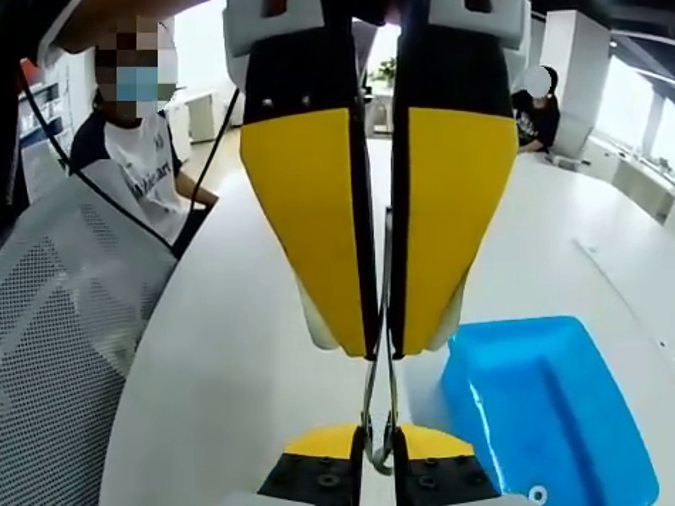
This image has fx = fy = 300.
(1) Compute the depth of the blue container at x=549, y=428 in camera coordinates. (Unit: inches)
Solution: 6.0 in
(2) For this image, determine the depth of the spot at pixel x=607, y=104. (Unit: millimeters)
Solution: 2466 mm
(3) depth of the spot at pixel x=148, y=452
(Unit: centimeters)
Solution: 14.9 cm
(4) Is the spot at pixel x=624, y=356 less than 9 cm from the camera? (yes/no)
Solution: No
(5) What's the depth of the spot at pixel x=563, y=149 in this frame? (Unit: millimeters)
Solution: 1712 mm
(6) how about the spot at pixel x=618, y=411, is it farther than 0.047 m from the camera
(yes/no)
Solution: Yes
